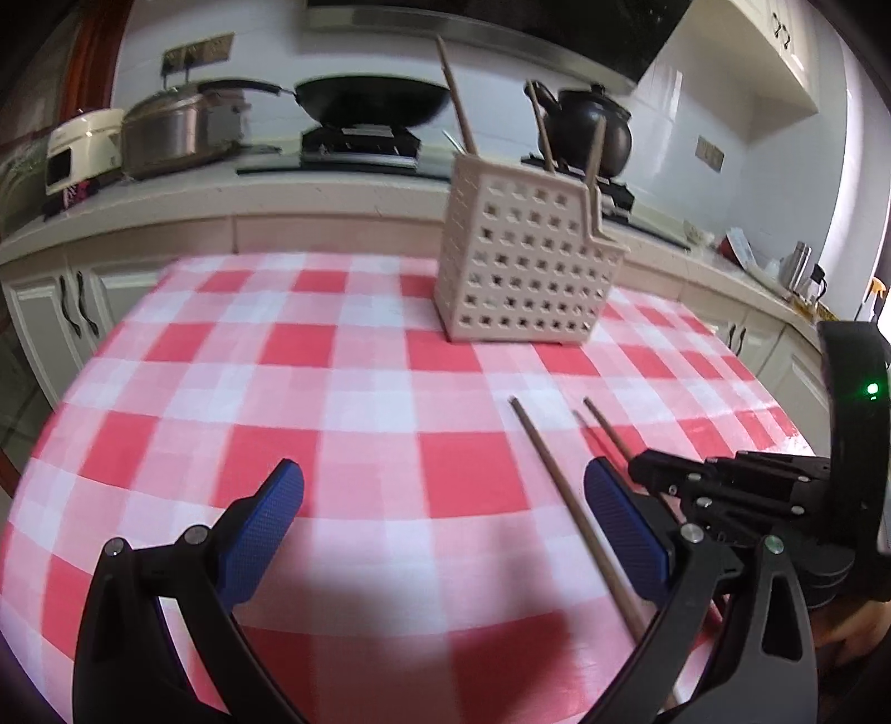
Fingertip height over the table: 1.9in
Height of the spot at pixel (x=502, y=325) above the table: 0.7in
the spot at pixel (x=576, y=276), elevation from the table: 2.8in
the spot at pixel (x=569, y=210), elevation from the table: 4.9in
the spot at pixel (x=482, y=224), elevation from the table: 4.0in
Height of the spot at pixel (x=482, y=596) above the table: 0.0in
